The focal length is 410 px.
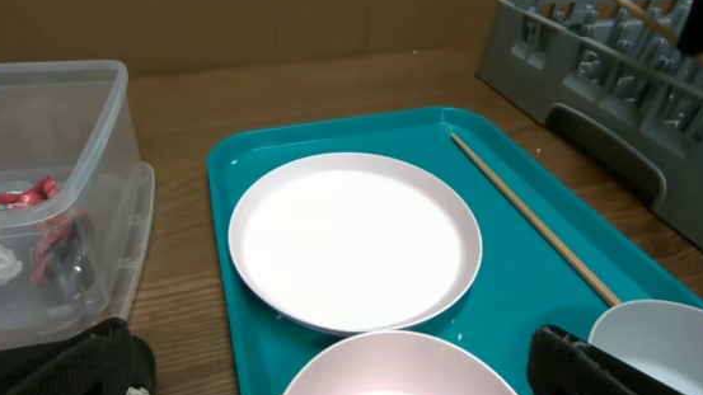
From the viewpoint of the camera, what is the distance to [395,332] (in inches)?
8.27

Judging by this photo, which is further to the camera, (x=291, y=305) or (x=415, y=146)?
(x=415, y=146)

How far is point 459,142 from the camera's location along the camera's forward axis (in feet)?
1.443

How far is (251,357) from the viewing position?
24.1 cm

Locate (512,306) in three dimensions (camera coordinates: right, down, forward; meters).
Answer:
(0.111, 0.075, 0.288)

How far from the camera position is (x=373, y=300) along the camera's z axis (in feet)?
0.913

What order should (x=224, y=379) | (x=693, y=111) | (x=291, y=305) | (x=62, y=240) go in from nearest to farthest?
(x=62, y=240), (x=224, y=379), (x=291, y=305), (x=693, y=111)

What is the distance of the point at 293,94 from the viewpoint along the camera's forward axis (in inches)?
20.52

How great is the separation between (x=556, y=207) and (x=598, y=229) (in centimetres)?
3.9

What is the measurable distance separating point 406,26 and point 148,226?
1.615 ft

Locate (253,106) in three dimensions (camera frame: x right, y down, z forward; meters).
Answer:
(-0.118, -0.110, 0.491)

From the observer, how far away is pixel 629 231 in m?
0.362

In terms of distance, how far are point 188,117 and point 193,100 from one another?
0.041 m

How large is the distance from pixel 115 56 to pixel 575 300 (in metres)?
0.576

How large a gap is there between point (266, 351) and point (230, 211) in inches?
5.16

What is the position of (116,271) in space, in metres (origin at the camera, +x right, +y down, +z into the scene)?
(-0.160, 0.050, 0.273)

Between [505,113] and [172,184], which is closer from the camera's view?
[172,184]

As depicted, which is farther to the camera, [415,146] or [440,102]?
[440,102]

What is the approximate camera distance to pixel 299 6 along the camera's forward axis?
1.843 ft

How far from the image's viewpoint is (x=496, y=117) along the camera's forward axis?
1.667ft

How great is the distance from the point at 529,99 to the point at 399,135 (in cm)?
18.5

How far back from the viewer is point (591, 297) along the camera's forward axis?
0.980ft

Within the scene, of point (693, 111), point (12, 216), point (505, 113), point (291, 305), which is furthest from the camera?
point (505, 113)
